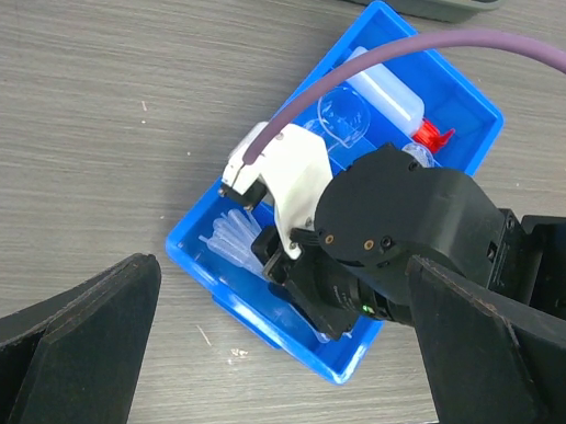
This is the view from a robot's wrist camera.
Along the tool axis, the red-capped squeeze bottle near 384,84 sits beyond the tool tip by 32.5 cm.
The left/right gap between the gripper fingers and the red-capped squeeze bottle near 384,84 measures 10.7 cm to the right.
